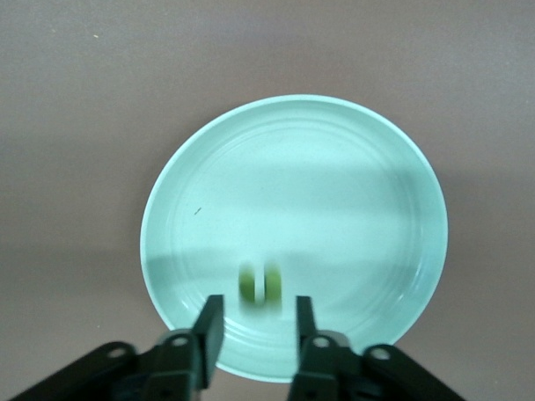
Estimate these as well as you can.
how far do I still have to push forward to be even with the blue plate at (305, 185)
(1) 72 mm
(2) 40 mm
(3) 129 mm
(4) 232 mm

1

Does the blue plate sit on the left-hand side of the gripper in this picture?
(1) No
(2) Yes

1

